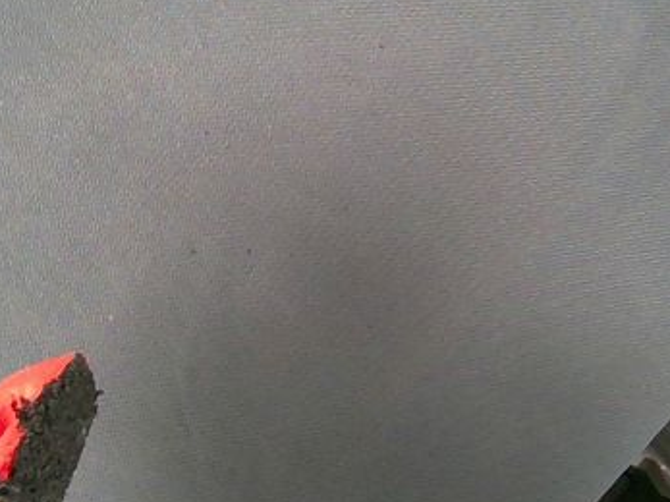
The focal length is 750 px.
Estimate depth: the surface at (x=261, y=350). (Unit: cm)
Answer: 18.6cm
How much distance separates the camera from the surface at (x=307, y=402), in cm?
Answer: 18.9cm
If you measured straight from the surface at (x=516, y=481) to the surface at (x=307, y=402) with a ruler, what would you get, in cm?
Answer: 6.2cm
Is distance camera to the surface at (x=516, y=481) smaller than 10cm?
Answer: no
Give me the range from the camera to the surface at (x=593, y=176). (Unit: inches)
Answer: 8.0in
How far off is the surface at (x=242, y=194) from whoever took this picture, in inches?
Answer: 7.2in
